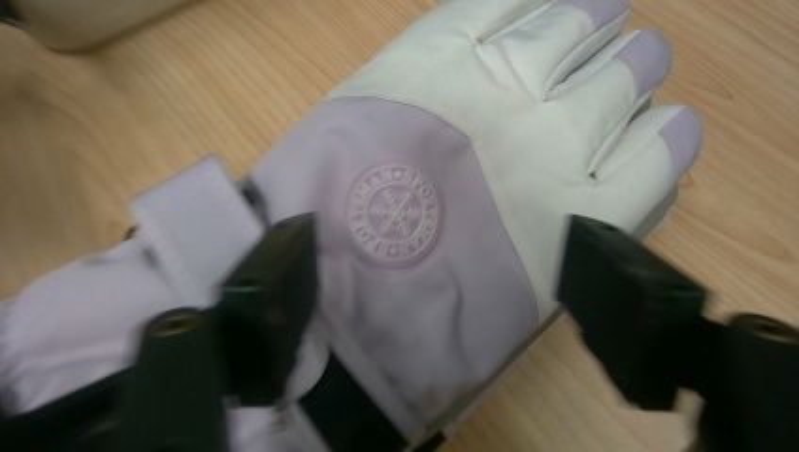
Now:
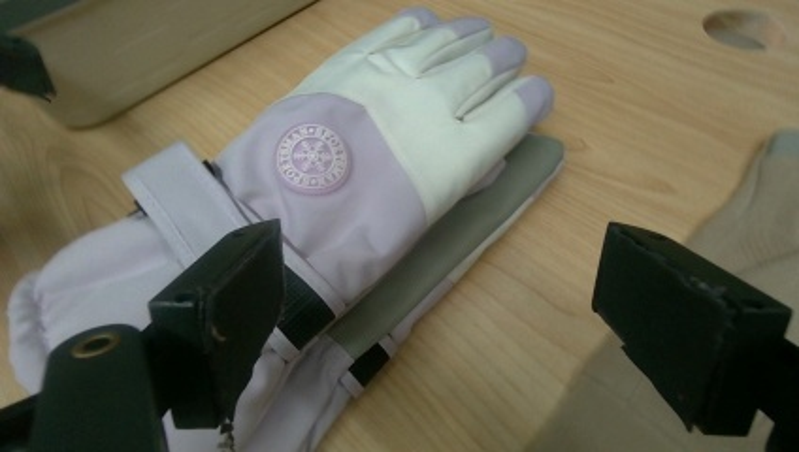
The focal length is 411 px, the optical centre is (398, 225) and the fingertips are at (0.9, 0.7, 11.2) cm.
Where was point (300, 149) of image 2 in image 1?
[380, 202]
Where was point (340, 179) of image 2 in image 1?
[426, 246]
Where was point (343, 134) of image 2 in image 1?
[437, 179]
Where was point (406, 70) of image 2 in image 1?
[529, 84]
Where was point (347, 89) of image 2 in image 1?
[448, 105]
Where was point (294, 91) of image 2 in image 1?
[367, 81]
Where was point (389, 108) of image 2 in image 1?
[502, 146]
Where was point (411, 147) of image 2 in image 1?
[527, 214]
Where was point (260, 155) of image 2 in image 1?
[326, 198]
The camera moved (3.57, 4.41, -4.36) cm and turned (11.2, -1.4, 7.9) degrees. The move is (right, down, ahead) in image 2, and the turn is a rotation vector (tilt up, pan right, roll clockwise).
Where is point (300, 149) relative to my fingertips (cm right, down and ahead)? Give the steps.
In image 1: (380, 202)
Lens distortion: small
Corrected for the turn = (380, 202) rotated by (-11.2, 1.4, -7.9) degrees = (393, 285)
Disparity in y = 285 - 149 = 136 px
Pixels from centre = 285 - 225 = 60 px
Depth = (focal length × move down - pixels from centre × move ahead) / disparity = (411 × 4.41 - 60 × (-4.36)) / 136 = (1812.51 - (-261.6)) / 136 = 2074.11 / 136 = 15.3 cm
Right of the camera = (x - centre x) × depth / focal length = (300 - 398) × 15.3 / 411 = -3.6 cm
Down from the camera = (y - centre y) × depth / focal length = (149 - 225) × 15.3 / 411 = -2.8 cm
From the fingertips = (right, down, depth) - fingertips = (-3.6, -2.8, 15.3) - (0.9, 0.7, 11.2) = (-4.5, -3.5, 4.1) cm
If I closed now, would that point be between the fingertips? no
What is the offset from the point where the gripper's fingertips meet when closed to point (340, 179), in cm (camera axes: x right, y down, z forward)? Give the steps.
In image 1: (426, 246)
Lens distortion: small
Corrected for the turn = (426, 246) rotated by (-11.2, 1.4, -7.9) degrees = (445, 323)
Disparity in y = 323 - 179 = 144 px
Pixels from centre = 323 - 225 = 98 px
Depth = (focal length × move down - pixels from centre × move ahead) / disparity = (411 × 4.41 - 98 × (-4.36)) / 144 = (1812.51 - (-427.28)) / 144 = 2239.79 / 144 = 15.6 cm
Right of the camera = (x - centre x) × depth / focal length = (340 - 398) × 15.6 / 411 = -2.2 cm
Down from the camera = (y - centre y) × depth / focal length = (179 - 225) × 15.6 / 411 = -1.7 cm
From the fingertips = (right, down, depth) - fingertips = (-2.2, -1.7, 15.6) - (0.9, 0.7, 11.2) = (-3.1, -2.4, 4.4) cm
If I closed now, would that point be between the fingertips? no
